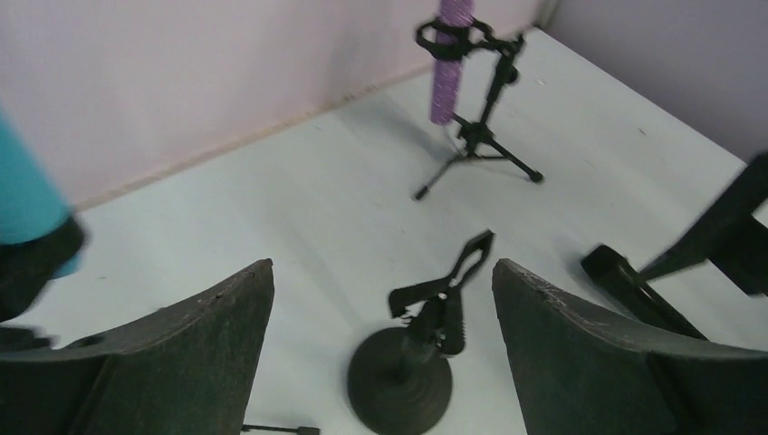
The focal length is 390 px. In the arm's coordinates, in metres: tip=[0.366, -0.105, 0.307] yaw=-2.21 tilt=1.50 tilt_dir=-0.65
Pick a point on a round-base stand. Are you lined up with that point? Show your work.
Round-base stand: pixel (398, 407)
Where the gripper would land if it went straight down: (368, 408)
Gap right in the picture ≈ 0.029 m
Gap up in the picture ≈ 0.001 m
Picture right, in the arm's axes = (cos(yaw), sin(yaw)) = (cos(-2.21), sin(-2.21)) = (-0.597, -0.803)
Picture up, in the arm's axes = (-sin(yaw), cos(yaw)) = (0.803, -0.597)
Move = gap right × picture right + gap up × picture up = 0.029 × (-0.597, -0.803) + 0.001 × (0.803, -0.597) = (-0.017, -0.024) m
New position = tip + move = (0.366, -0.105) + (-0.017, -0.024) = (0.349, -0.129) m
Length of the move = √((-0.017)² + (-0.024)²) = 0.029 m
Lined up (within 0.02 m)? 0.029 ≥ 0.02, so no
